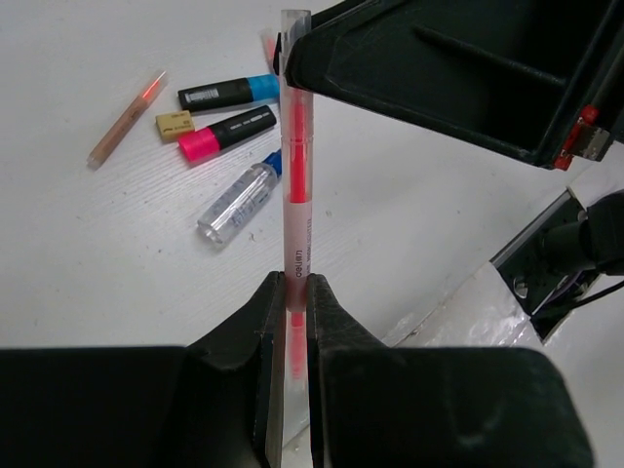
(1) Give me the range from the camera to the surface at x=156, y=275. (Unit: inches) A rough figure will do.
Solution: 14 in.
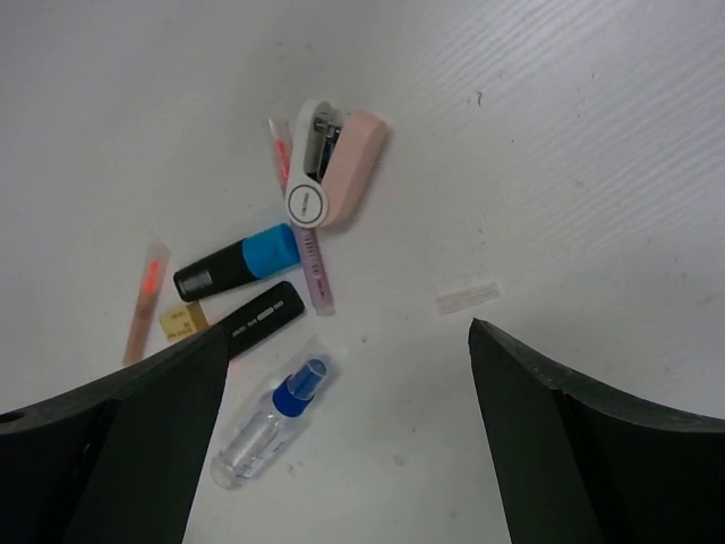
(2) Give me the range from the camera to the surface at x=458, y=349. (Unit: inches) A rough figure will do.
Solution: 10 in.
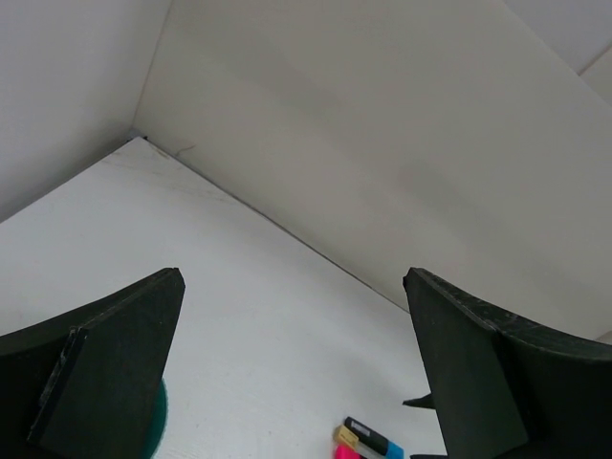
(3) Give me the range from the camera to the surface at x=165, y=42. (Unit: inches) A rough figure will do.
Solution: 26 in.
